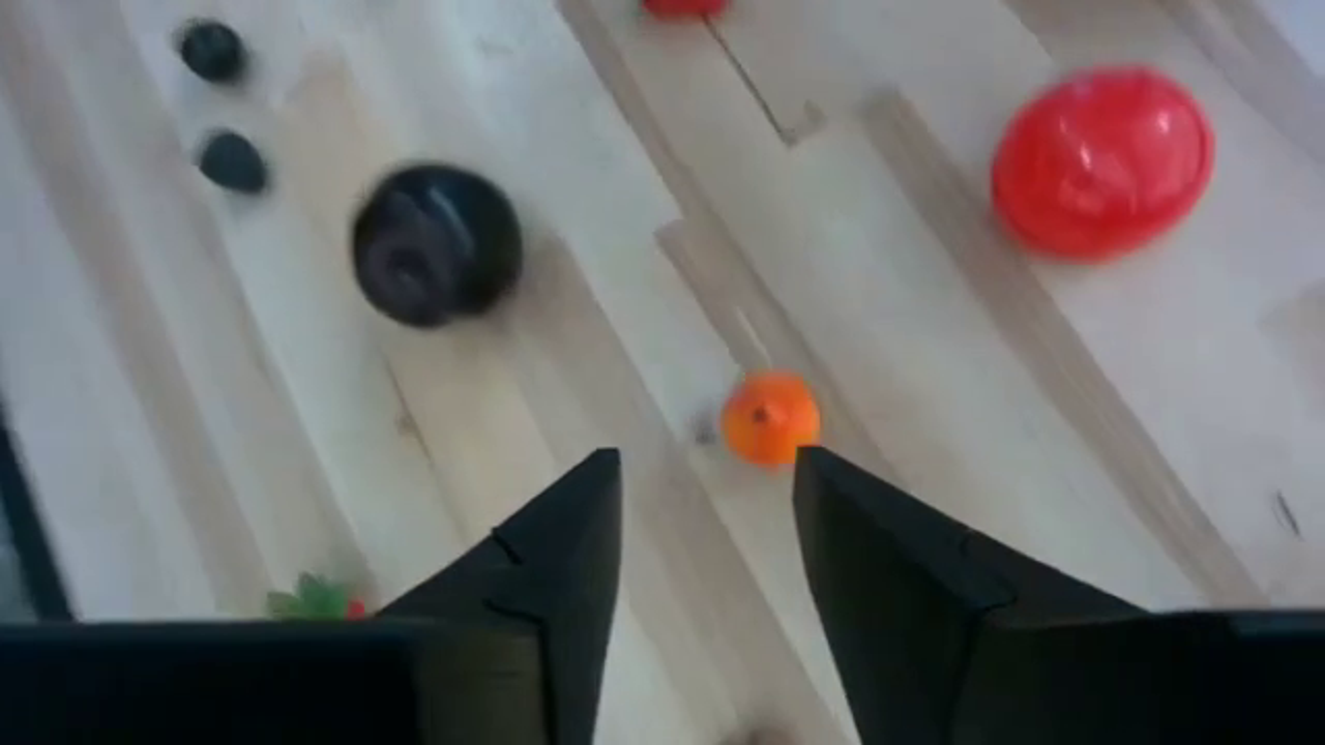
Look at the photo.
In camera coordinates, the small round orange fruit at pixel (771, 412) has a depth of 215mm.
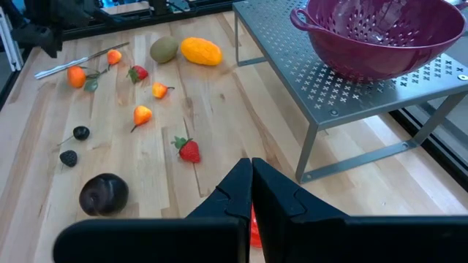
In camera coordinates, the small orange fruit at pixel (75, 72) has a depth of 498mm.
